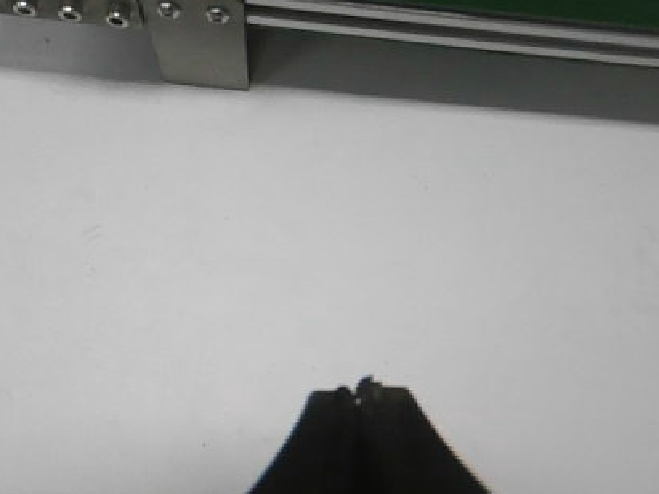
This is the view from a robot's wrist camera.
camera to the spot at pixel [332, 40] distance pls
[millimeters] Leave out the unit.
328

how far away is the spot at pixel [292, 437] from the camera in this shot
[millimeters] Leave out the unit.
105

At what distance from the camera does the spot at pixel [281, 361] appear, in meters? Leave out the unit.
0.296

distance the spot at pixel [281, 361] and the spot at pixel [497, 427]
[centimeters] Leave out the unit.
8.6

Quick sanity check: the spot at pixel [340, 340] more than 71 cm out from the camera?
no

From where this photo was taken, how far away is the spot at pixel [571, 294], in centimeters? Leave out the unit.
31.0

